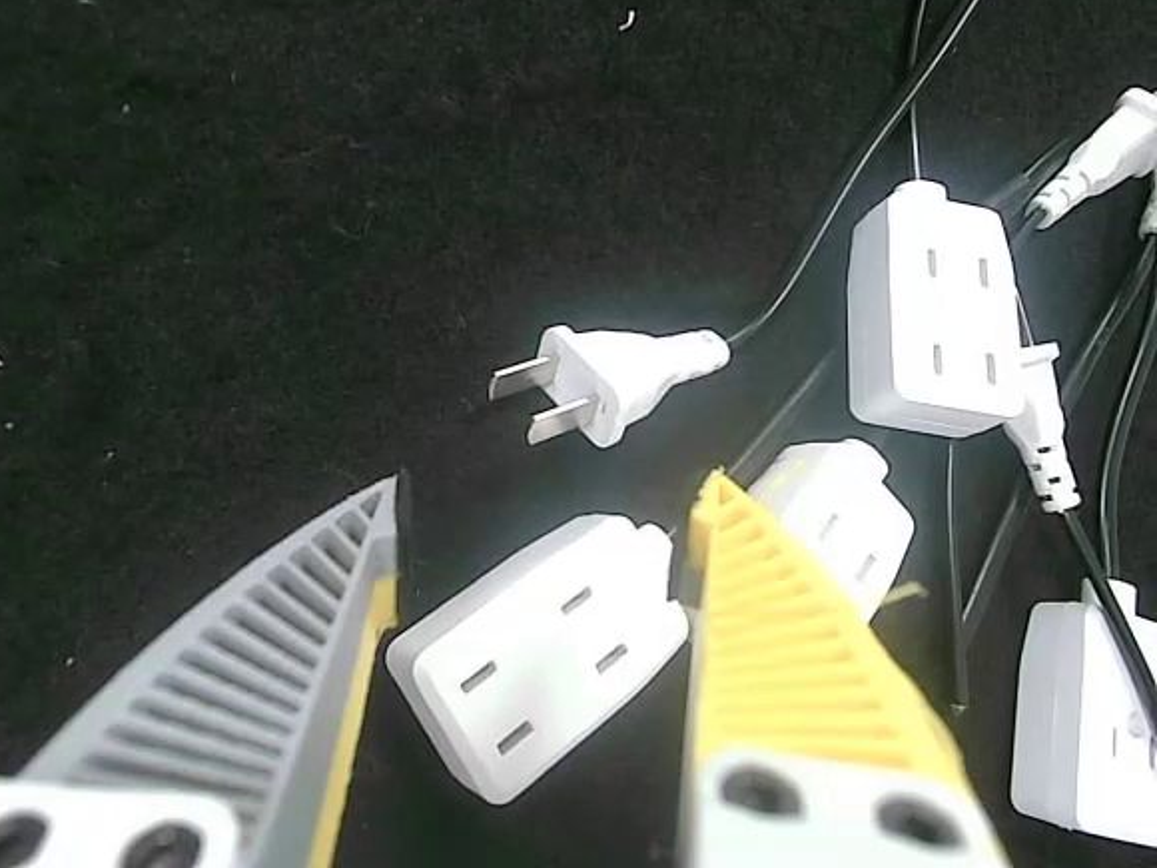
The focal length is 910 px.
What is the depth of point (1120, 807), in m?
0.187
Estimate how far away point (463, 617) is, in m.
0.145
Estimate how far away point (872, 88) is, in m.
0.204
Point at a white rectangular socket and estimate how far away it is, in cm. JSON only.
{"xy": [539, 677], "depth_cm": 14.6}
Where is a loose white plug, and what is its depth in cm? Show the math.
Position in the image: (609, 376)
Opposite edges: (608, 448), (611, 332)
Apparent size = sqrt((611 - 608)^2 + (448 - 332)^2) = 116 px
True size ≈ 2.1 cm
Depth = focal length * true size / apparent size = 910 * 2.1 / 116 = 16.5 cm
